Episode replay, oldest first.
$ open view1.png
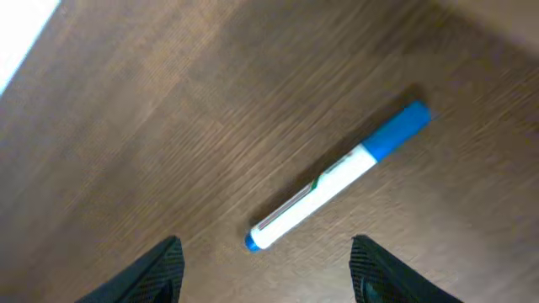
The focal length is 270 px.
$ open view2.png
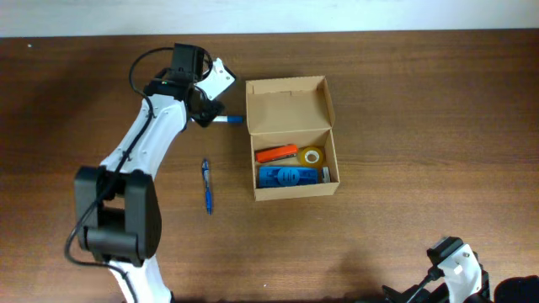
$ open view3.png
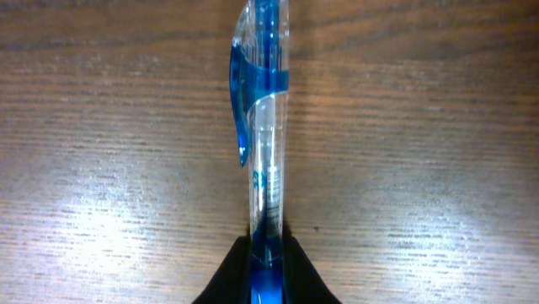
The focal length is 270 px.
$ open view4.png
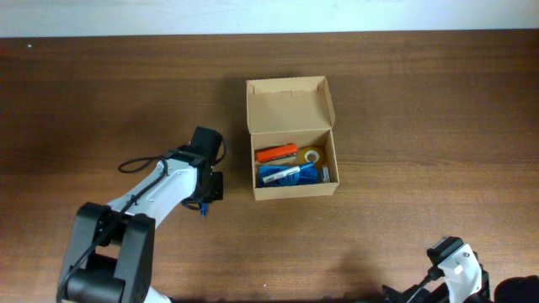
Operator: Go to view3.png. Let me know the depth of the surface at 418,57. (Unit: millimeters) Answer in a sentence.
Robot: It's roughly 77 mm from the lens.
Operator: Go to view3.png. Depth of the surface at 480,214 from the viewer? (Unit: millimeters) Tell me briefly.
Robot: 92 mm from the camera.
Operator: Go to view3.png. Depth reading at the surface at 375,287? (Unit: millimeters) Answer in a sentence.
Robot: The camera is 105 mm from the surface at 375,287.
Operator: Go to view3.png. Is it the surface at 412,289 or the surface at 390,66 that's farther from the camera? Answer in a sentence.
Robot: The surface at 412,289 is deeper.
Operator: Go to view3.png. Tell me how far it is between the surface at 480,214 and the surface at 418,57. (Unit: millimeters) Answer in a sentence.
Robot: It comes to 58 mm.
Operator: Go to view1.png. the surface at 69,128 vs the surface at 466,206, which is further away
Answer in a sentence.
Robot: The surface at 69,128 is the farther one.
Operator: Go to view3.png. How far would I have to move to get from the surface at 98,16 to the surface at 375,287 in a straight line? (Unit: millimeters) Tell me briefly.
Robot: Around 131 mm, point to point.
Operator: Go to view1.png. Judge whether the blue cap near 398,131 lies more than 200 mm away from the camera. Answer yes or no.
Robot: no
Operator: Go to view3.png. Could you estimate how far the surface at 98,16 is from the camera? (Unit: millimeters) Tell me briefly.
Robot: Estimated at 79 mm.
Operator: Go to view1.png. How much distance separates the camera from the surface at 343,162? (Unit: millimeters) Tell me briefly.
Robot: Looks like 165 mm.
